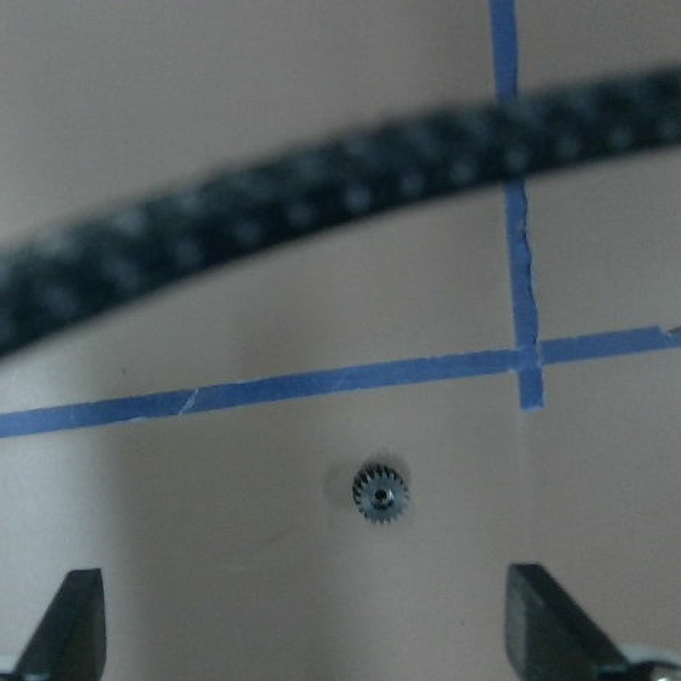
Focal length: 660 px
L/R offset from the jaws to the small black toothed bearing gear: 40 mm to the right
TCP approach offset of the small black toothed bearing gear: 111 mm
